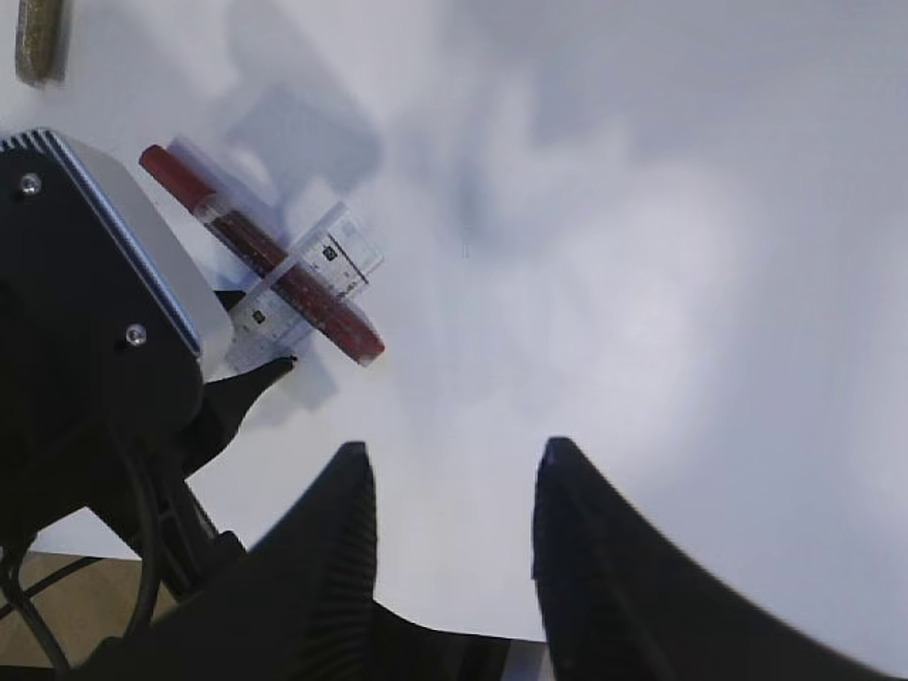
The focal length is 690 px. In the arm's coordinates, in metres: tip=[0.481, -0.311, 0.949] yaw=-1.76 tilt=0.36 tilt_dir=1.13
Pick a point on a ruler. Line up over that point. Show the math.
Ruler: pixel (342, 260)
Spot straight below the gripper: (583, 253)
Gap right in the image ≈ -0.095 m
Gap up in the image ≈ -0.009 m
Image right, in the arm's axes = (cos(yaw), sin(yaw)) = (cos(-1.76), sin(-1.76)) = (-0.188, -0.982)
Image up, in the arm's axes = (-sin(yaw), cos(yaw)) = (0.982, -0.188)
Move = gap right * image right + gap up * image up = -0.095 * (-0.188, -0.982) + (-0.009) * (0.982, -0.188) = (0.009, 0.095) m
Target = tip + move = (0.481, -0.311) + (0.009, 0.095) = (0.490, -0.216) m
Distance to move = sqrt(0.009^2 + 0.095^2) = 0.095 m
Lined up already (within 0.02 m)? 0.095 >= 0.02, so no
